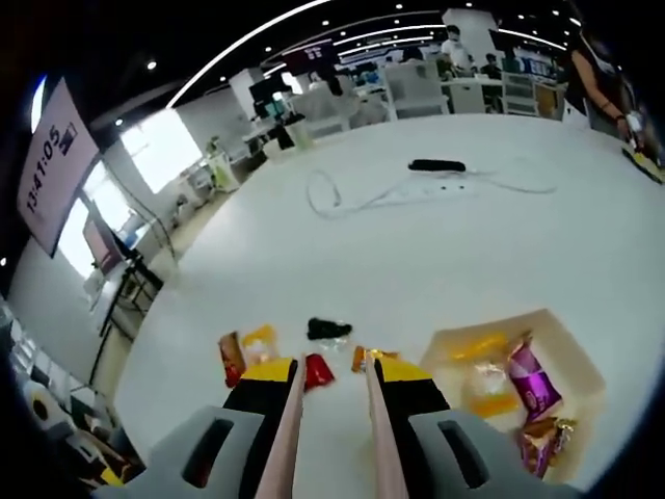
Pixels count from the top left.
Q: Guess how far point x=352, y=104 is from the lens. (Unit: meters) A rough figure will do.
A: Depth: 1.77m.
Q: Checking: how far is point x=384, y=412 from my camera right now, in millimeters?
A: It's 66mm away.
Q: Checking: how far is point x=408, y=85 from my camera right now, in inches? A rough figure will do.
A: About 53in from the camera.
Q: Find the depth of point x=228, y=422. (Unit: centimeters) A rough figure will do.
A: Depth: 5cm.
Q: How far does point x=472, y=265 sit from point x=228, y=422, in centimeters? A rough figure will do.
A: Roughly 26cm.
